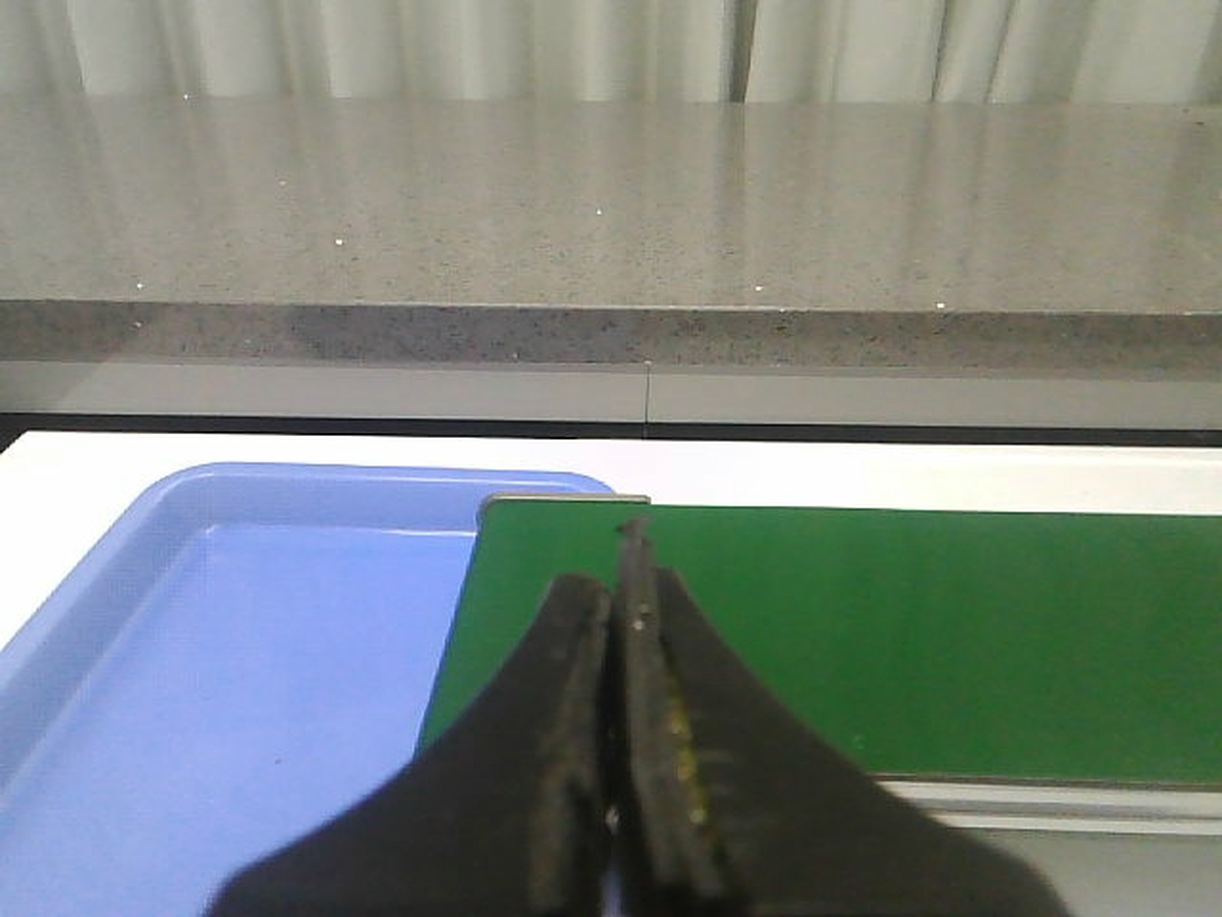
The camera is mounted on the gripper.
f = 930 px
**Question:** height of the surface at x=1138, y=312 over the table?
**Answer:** Its height is 92mm.

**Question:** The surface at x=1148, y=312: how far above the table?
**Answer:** Its height is 92mm.

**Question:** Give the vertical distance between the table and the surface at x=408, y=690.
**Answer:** Its height is 0mm.

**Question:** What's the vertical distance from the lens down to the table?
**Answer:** It's 301mm up.

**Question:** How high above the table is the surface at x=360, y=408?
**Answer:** It's 17mm up.

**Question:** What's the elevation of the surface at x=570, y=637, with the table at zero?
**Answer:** It's 236mm up.

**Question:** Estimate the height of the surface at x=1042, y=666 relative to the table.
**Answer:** Its height is 58mm.

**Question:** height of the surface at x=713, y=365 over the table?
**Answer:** Its height is 51mm.

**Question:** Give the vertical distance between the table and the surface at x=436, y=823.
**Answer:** Its height is 246mm.

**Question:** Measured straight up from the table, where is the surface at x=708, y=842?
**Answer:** It's 246mm up.

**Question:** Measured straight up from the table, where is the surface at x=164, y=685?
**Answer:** It's 0mm up.

